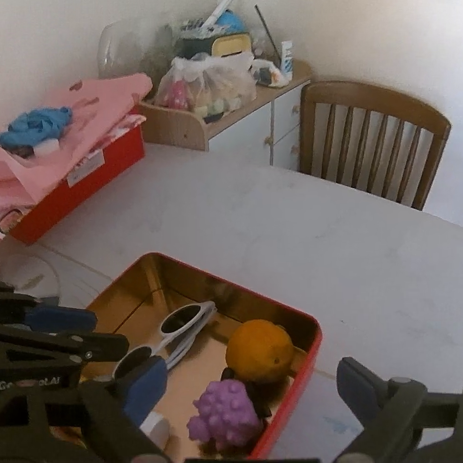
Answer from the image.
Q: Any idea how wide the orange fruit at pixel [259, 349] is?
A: 5.2 centimeters.
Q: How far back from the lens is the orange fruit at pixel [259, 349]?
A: 25.9 centimeters.
